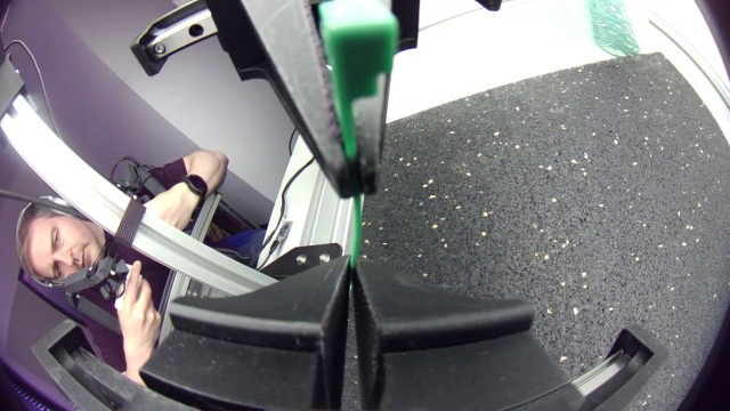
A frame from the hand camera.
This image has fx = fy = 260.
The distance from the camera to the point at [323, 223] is 34.7 cm.
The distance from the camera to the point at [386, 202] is 33.3 cm.
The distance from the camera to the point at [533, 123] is 25.7 cm.
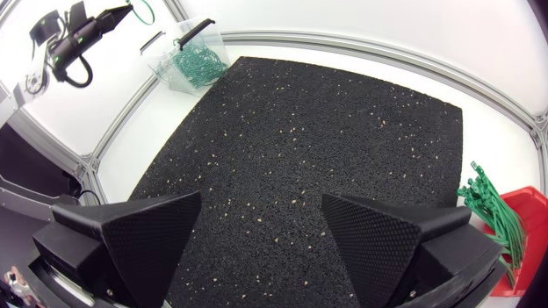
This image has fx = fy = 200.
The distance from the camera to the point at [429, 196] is 23.1 cm.
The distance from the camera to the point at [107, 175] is 48.8 cm.
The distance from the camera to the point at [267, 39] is 54.0 cm.
